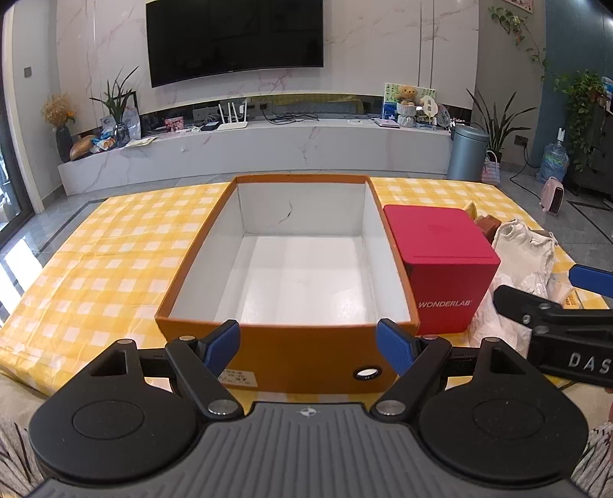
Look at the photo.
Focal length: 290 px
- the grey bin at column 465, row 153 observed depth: 1.45 metres
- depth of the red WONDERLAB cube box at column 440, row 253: 0.27 metres
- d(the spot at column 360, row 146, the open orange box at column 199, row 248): 1.57 metres
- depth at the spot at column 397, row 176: 1.68 metres
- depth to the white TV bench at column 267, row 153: 1.66 metres
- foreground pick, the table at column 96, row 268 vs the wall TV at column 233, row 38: the table
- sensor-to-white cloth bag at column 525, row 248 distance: 0.37 metres
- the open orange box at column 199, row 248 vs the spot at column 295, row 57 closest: the open orange box at column 199, row 248
